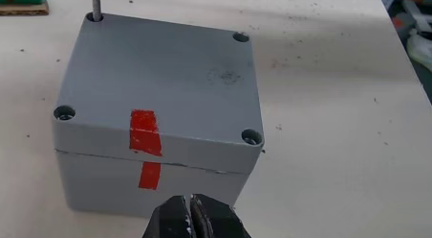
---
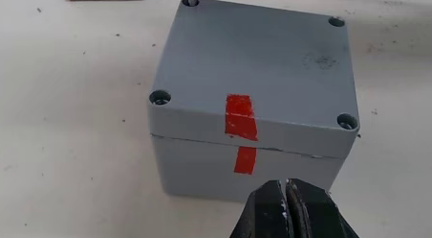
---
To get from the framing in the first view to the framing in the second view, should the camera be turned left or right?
left

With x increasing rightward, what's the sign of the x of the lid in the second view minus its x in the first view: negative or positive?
positive

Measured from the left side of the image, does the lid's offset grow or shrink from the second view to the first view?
shrink

